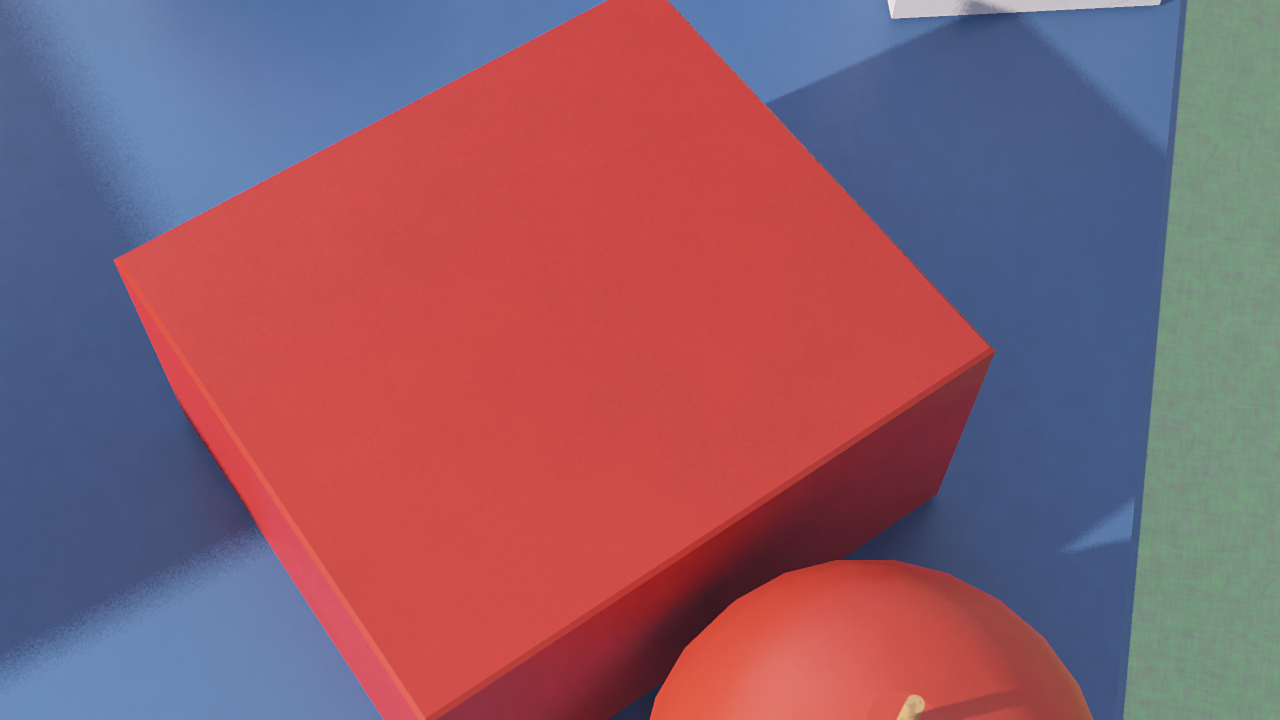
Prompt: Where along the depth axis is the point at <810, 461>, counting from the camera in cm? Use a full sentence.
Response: The z-distance from the camera to the point at <810, 461> is 26.4 cm.

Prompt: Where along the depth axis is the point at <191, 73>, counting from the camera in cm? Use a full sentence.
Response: The z-distance from the camera to the point at <191, 73> is 37.1 cm.

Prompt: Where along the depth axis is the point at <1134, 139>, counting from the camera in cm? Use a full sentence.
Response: The z-distance from the camera to the point at <1134, 139> is 36.8 cm.

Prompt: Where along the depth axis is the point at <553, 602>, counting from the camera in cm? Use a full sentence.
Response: The z-distance from the camera to the point at <553, 602> is 25.2 cm.

